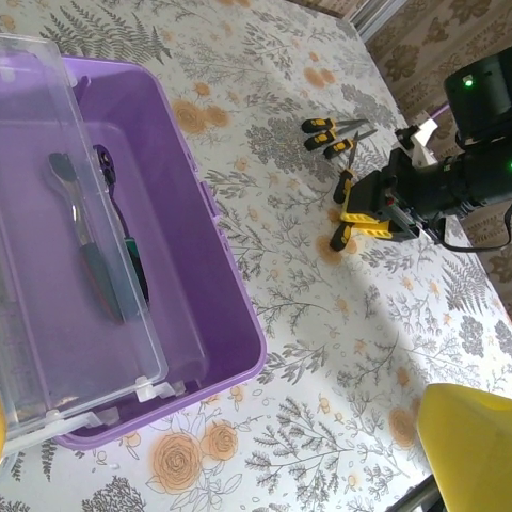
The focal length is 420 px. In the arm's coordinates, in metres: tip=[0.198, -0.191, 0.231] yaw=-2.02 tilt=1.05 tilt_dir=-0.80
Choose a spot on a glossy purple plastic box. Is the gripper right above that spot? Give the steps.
Glossy purple plastic box: at (226, 256)
Spot straight below the gripper: (36, 458)
Gap right in the picture: about 0.094 m
Gap up in the picture: about 0.127 m
Picture right, in the arm's axes = (cos(yaw), sin(yaw)) = (cos(-2.02), sin(-2.02)) = (-0.434, -0.901)
Picture up, in the arm's axes = (-sin(yaw), cos(yaw)) = (0.901, -0.434)
Move = gap right * picture right + gap up * picture up = 0.094 * (-0.434, -0.901) + 0.127 * (0.901, -0.434) = (0.074, -0.140) m
Goal = tip + move = (0.198, -0.191) + (0.074, -0.140) = (0.272, -0.331) m
Length of the move = sqrt(0.074^2 + (-0.140)^2) = 0.158 m
Lined up (within 0.02 m)? 0.158 >= 0.02, so no
